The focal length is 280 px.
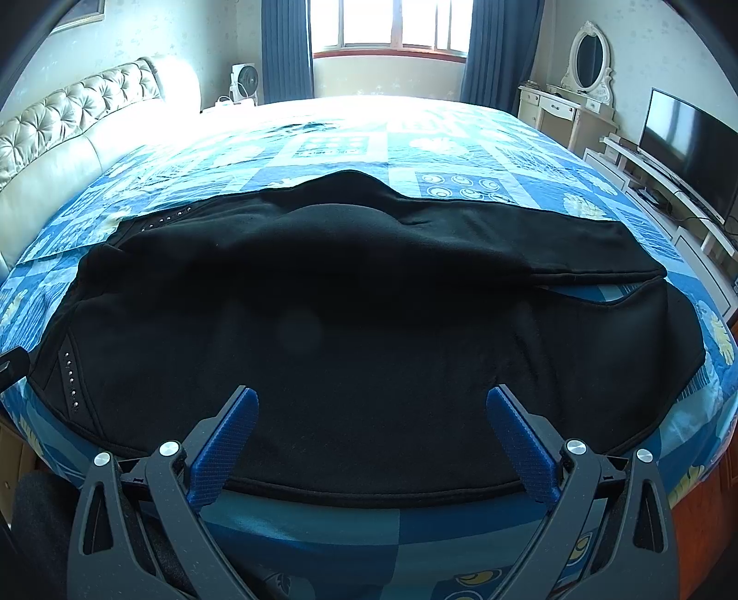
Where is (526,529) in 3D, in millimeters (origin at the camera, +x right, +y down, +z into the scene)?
(90, 129, 109)

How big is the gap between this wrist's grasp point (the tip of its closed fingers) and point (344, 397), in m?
0.039

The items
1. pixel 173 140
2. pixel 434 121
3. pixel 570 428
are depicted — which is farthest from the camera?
pixel 173 140

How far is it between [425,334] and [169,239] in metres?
0.252

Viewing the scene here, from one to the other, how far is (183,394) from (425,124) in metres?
0.840

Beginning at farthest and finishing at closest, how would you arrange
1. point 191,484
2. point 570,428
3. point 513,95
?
point 513,95 > point 570,428 > point 191,484

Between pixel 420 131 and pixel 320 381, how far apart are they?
2.278ft

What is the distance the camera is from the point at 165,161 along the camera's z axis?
0.598 metres

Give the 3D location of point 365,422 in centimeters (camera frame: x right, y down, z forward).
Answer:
(-0.4, 6.4, 15.0)

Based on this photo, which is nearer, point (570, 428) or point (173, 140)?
point (570, 428)

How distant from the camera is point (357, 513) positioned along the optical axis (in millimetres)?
118

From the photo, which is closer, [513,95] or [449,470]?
[449,470]

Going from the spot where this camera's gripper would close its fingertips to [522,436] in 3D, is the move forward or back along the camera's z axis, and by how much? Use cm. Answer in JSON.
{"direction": "back", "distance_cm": 5.3}

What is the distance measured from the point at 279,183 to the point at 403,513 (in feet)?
1.371

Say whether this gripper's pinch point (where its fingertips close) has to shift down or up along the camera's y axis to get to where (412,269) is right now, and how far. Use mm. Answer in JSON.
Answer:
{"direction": "up", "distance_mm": 68}

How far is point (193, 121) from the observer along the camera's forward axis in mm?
1157

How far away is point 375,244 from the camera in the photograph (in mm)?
217

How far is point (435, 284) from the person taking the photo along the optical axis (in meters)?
0.221

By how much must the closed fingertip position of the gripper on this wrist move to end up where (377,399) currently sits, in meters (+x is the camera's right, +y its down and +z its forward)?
(0.001, 0.016, 0.031)

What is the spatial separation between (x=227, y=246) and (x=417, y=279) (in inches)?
6.49

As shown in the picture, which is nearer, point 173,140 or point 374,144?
point 374,144

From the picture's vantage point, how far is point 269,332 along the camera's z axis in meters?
0.190

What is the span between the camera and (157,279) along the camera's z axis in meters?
0.215

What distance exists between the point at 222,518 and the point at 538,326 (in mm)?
255

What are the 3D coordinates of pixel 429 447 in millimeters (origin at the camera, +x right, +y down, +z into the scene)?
(31, 76, 140)

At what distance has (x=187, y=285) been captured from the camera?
0.706ft

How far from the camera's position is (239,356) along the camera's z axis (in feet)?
0.575
